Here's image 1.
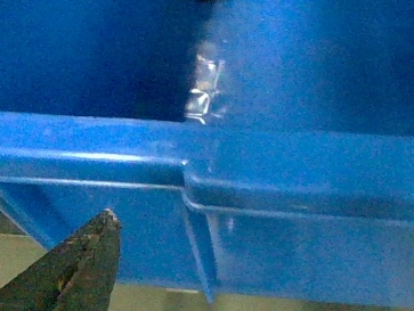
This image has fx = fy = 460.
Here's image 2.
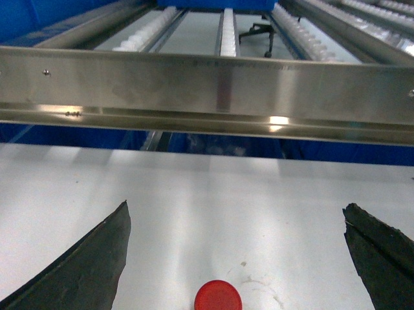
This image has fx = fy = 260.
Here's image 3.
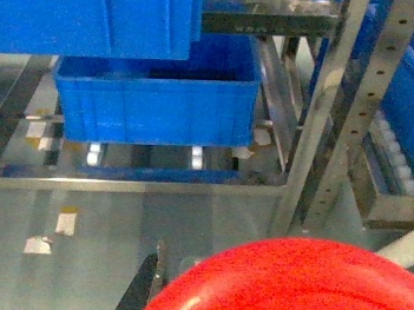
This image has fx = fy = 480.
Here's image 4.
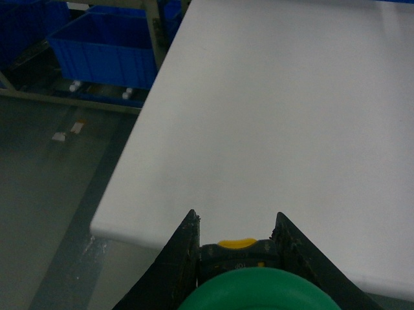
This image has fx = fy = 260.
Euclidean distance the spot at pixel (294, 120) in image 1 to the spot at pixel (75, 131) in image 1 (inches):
9.9
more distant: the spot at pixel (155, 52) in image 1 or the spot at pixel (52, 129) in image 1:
spot at pixel (155, 52) in image 1
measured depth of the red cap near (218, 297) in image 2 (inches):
8.0
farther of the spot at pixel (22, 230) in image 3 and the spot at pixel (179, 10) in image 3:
spot at pixel (22, 230) in image 3
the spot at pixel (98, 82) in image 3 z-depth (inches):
37.5
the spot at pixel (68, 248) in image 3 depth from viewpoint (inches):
46.0
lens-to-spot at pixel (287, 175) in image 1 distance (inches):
5.2
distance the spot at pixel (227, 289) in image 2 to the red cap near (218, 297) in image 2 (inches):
0.4
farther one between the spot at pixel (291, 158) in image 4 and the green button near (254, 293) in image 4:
spot at pixel (291, 158) in image 4
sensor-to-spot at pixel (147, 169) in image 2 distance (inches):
15.3
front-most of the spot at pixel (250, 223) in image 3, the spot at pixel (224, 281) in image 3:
spot at pixel (224, 281) in image 3
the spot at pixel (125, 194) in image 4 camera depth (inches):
10.4
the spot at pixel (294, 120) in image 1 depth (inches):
14.7
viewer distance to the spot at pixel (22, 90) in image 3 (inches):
45.8
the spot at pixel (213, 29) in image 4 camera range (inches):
16.9
